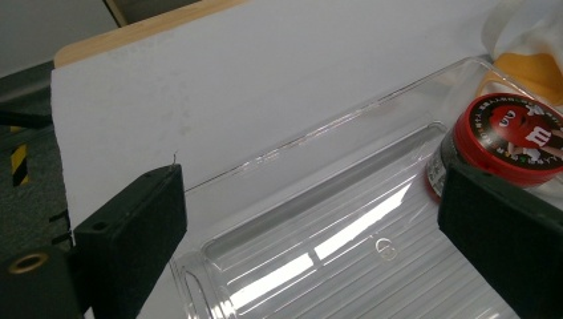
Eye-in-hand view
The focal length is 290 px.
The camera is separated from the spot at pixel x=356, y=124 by 0.29 m.
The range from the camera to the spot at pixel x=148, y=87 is 0.33 m.
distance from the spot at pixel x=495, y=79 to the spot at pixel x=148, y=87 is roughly 0.36 m
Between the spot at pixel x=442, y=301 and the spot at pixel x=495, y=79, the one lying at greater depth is the spot at pixel x=495, y=79.
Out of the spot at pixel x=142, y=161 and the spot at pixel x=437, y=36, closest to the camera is the spot at pixel x=142, y=161.
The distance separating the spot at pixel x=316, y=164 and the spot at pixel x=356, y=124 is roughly 0.06 m.
